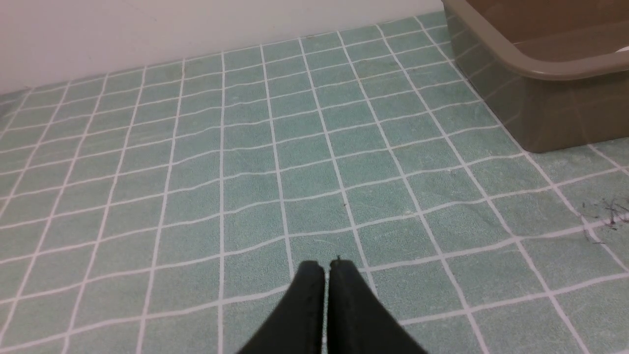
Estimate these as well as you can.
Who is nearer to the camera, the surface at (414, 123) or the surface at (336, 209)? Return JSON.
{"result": "surface at (336, 209)"}
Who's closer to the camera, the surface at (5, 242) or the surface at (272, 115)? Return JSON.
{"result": "surface at (5, 242)"}
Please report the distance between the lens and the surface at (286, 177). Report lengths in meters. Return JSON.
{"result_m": 0.361}
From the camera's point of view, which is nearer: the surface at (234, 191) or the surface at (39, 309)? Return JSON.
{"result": "surface at (39, 309)"}
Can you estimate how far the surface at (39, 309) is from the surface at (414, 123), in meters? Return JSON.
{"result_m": 0.317}
